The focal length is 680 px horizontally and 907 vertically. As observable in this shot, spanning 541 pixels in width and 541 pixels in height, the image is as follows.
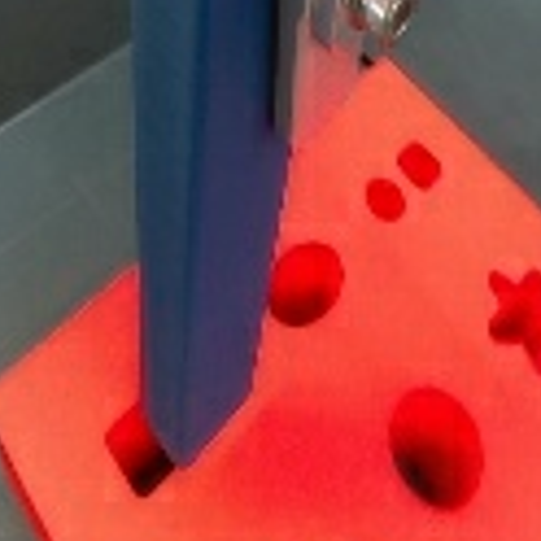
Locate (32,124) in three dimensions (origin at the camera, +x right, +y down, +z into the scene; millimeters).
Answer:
(-131, -60, 363)

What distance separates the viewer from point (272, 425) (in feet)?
0.842

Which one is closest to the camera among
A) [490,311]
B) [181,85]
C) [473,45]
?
[181,85]

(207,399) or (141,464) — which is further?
(141,464)

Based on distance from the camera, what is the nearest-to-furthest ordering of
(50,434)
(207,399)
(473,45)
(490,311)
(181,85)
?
1. (181,85)
2. (207,399)
3. (50,434)
4. (490,311)
5. (473,45)

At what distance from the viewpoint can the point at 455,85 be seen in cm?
38.9

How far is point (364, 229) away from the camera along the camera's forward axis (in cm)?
30.0

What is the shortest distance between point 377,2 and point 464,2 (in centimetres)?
30.0

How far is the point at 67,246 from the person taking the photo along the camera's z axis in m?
0.334

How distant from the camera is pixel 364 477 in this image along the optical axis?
0.253 m

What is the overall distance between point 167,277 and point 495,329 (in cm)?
18.6

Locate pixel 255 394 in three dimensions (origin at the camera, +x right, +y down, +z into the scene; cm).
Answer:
(-0.6, 3.5, 26.1)

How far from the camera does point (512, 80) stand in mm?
375

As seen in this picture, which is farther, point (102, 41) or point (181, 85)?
point (102, 41)

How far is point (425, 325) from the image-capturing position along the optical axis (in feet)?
0.931

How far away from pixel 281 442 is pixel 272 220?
4.06 inches

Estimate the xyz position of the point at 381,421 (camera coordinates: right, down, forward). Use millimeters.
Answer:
(41, 42, 263)

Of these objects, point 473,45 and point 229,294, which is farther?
point 473,45

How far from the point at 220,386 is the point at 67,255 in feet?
0.534

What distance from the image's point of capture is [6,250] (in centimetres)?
32.8

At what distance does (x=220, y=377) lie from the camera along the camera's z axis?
0.636ft

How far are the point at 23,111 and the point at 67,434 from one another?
176 millimetres

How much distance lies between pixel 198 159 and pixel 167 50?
1.9 centimetres
